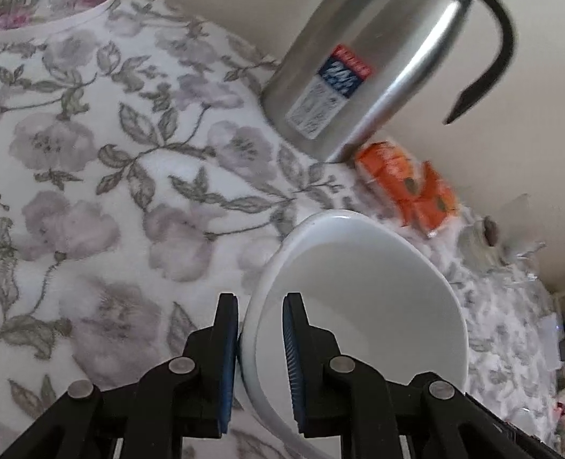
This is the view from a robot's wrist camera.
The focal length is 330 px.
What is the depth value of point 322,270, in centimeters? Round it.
16 centimeters
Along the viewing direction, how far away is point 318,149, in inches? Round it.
13 inches
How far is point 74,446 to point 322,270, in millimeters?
136 millimeters
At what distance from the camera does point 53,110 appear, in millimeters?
210 millimeters
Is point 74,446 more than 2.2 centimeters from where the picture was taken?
yes
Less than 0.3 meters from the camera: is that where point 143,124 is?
yes
